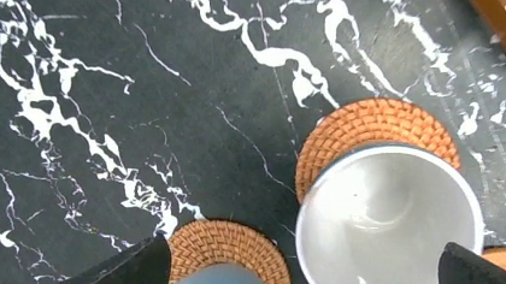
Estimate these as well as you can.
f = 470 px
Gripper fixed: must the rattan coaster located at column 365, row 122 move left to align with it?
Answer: Yep
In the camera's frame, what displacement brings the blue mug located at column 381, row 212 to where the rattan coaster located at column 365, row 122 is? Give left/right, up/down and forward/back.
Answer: 1.1 cm left; 5.8 cm up; 0.9 cm back
